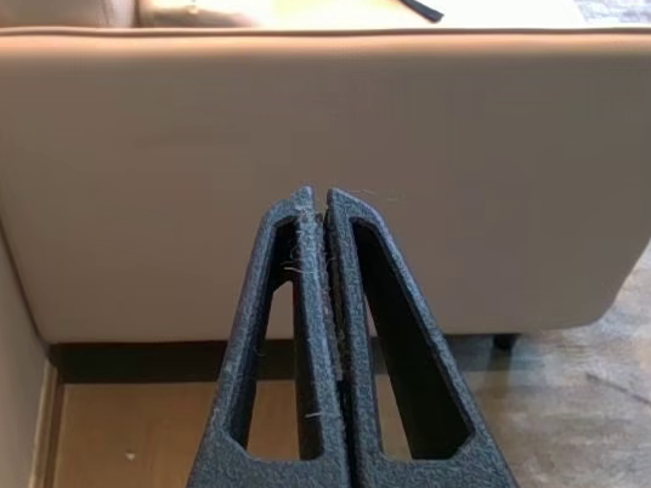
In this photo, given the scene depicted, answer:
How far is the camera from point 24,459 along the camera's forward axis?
3.357 ft

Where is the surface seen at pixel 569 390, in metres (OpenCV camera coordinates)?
(0.394, 0.241, 1.332)

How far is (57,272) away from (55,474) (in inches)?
13.76

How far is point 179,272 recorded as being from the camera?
40.09 inches

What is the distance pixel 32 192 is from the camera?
0.876 m

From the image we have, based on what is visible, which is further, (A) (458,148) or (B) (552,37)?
(A) (458,148)

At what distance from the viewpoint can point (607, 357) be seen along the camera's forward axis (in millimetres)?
1384

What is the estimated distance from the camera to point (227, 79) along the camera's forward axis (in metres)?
0.793

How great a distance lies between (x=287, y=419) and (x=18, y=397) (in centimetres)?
42.6

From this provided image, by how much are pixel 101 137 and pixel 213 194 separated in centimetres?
15.0

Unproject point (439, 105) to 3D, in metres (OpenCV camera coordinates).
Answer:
(0.117, -0.146, 0.855)

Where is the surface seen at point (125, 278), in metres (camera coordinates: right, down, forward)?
(-0.261, 0.046, 1.015)

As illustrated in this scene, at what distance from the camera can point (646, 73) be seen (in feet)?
2.806

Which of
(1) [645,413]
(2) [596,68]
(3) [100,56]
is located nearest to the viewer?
(3) [100,56]

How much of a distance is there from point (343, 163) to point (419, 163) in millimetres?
87

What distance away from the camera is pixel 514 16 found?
1.290 meters

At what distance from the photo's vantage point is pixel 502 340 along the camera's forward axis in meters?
1.382

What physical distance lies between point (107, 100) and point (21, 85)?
0.085 m

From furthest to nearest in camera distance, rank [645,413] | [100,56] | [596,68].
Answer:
[645,413]
[596,68]
[100,56]

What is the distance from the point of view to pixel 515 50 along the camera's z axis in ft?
2.683

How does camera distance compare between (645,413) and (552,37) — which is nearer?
(552,37)

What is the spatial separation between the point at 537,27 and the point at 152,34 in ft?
1.269
